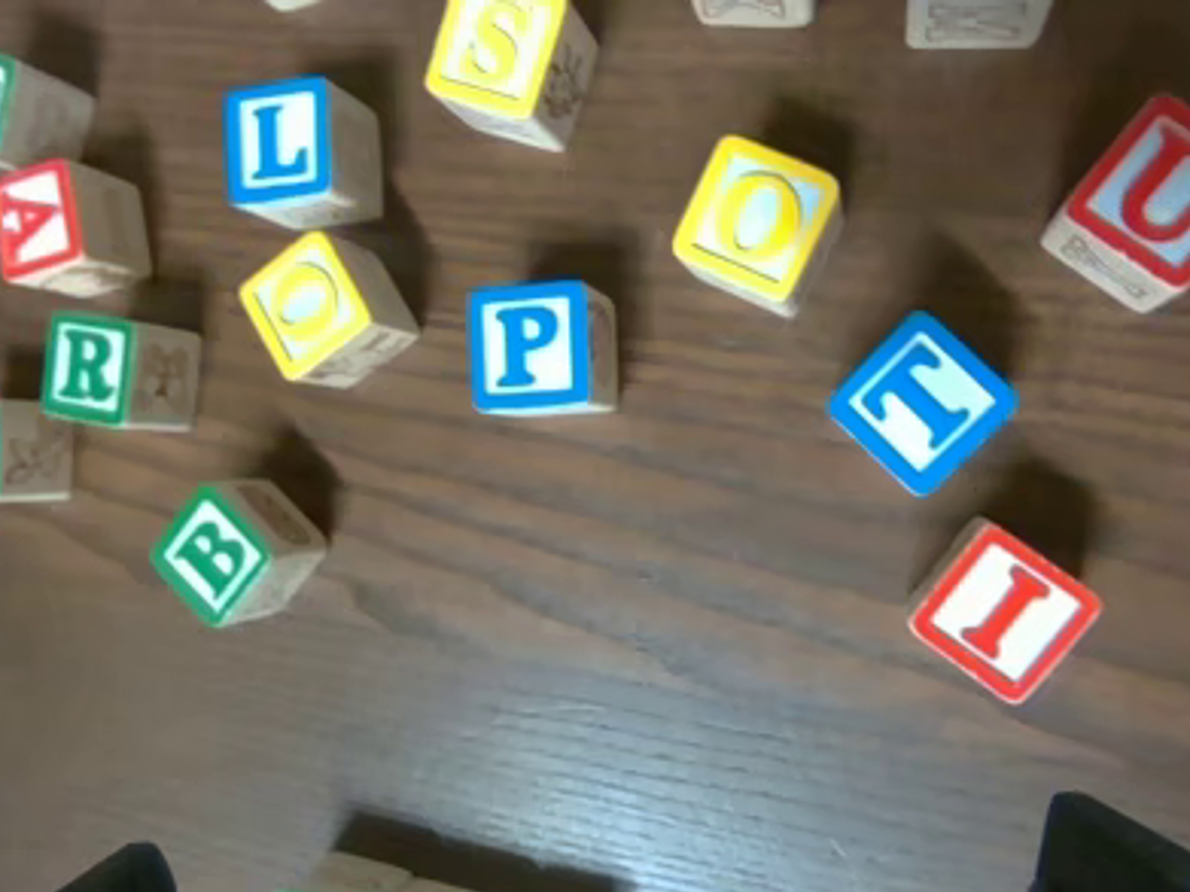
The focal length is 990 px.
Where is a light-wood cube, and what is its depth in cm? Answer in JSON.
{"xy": [515, 50], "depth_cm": 23.5}
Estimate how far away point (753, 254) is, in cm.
22.3
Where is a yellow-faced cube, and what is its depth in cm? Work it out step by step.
Position in the image: (759, 229)
Edges: (694, 193), (826, 255)
Size in the image = √((826 − 694)² + (255 − 193)²) = 146 px
True size ≈ 3.3 cm
Depth = focal length × true size ÷ size in the image = 990 × 3.3 ÷ 146 = 22.4 cm
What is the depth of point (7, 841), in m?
0.338
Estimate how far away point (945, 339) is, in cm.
21.3
